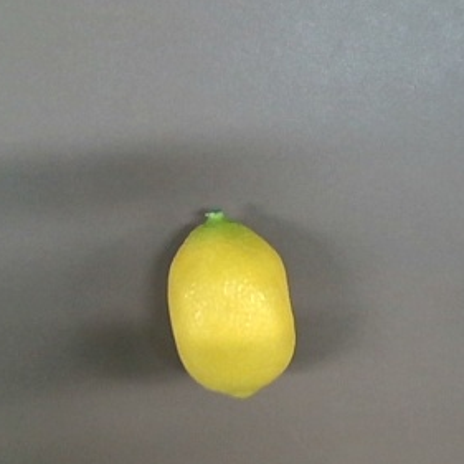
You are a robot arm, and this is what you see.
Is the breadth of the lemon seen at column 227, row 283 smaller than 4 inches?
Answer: Yes.
